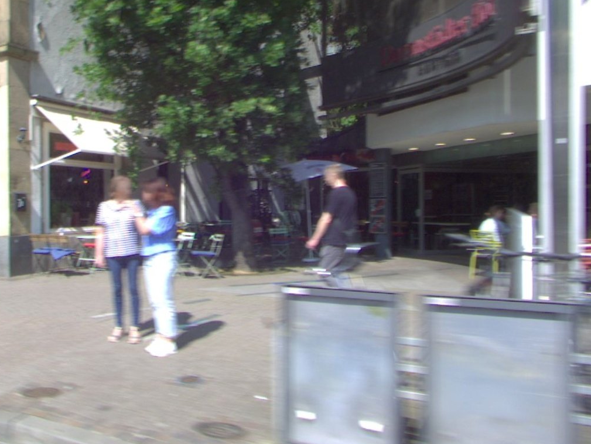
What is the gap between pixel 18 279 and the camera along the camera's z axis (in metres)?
9.88

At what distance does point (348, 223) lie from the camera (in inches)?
272

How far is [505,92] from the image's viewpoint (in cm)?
1045

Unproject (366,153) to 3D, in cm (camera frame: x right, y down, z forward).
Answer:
(198, -189, 1707)

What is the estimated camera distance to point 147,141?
39.7 ft

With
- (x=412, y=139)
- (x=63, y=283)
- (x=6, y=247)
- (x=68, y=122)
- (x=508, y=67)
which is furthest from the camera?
(x=412, y=139)

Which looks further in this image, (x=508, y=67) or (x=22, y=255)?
(x=22, y=255)

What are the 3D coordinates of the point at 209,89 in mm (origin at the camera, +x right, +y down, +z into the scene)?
(-1493, -2228, 9909)

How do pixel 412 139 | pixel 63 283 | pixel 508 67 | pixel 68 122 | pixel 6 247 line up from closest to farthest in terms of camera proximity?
pixel 508 67
pixel 63 283
pixel 6 247
pixel 68 122
pixel 412 139

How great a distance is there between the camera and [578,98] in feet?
22.1

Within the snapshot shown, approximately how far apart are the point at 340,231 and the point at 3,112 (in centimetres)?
739

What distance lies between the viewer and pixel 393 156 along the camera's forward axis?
1628cm

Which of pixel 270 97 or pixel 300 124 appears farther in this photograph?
pixel 300 124

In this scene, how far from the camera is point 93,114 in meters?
10.2

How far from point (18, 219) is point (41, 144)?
158 centimetres

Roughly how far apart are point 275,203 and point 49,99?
38.8 feet

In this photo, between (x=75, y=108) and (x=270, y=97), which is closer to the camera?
(x=270, y=97)

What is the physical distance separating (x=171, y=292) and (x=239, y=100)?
18.0ft

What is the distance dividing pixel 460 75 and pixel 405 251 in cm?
670

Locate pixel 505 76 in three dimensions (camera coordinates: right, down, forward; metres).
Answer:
(3.48, -2.37, 10.42)

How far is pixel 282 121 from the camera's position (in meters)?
11.5

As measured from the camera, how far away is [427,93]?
10802 millimetres

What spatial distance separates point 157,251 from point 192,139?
5318 mm
